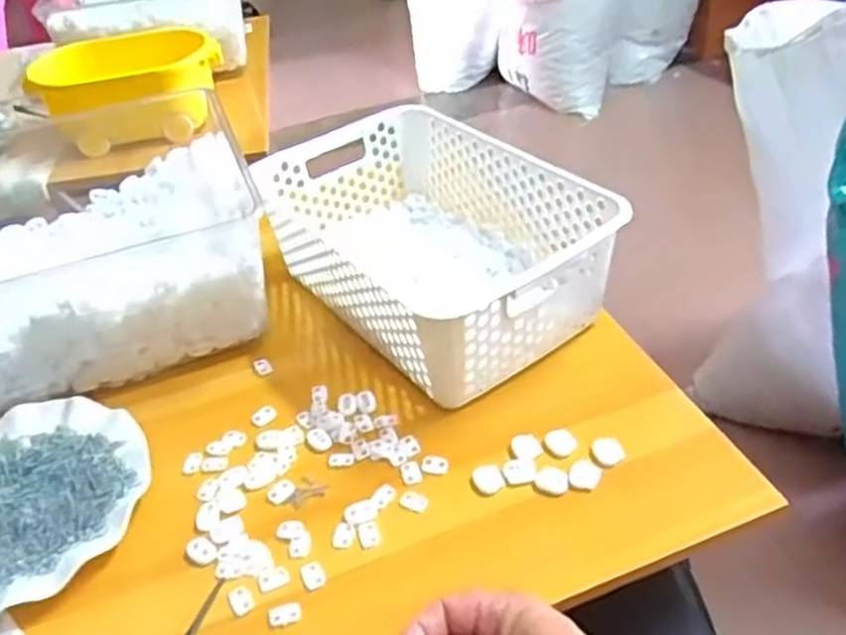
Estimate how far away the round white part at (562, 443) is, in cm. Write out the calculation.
Edges: (543, 443), (578, 443)
Actual size ≈ 2.5 cm
Size in the image = 578 - 543 = 35 px
Focal length ≈ 750 px
Distance = focal length · actual size / size in the image = 750 · 2.5 / 35 = 53.6 cm
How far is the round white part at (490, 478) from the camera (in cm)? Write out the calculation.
Edges: (471, 480), (504, 480)
Actual size ≈ 2.4 cm
Size in the image = 504 - 471 = 33 px
Distance = focal length · actual size / size in the image = 750 · 2.4 / 33 = 54.5 cm
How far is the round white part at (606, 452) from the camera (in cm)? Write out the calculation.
Edges: (590, 452), (625, 452)
Actual size ≈ 2.5 cm
Size in the image = 625 - 590 = 35 px
Distance = focal length · actual size / size in the image = 750 · 2.5 / 35 = 53.6 cm
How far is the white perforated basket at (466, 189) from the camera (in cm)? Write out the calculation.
Edges: (319, 136), (561, 346)
Actual size ≈ 28.9 cm
Size in the image = √((561 - 319)² + (346 - 136)²) = 320 px
Distance = focal length · actual size / size in the image = 750 · 28.9 / 320 = 67.7 cm
